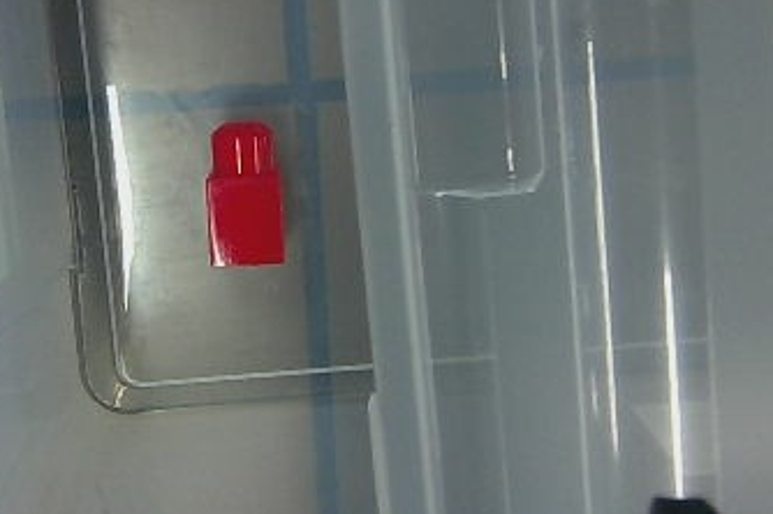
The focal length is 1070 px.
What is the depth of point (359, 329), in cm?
48.0
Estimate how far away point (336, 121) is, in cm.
46.8
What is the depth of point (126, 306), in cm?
47.9
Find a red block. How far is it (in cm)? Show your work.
Position in the image: (241, 193)
Edges: (245, 123), (245, 265)
Span in the image = 265 - 123 = 142 px
True span ≈ 5.8 cm
Depth = focal length × true span / span in the image = 1070 × 5.8 / 142 = 43.7 cm
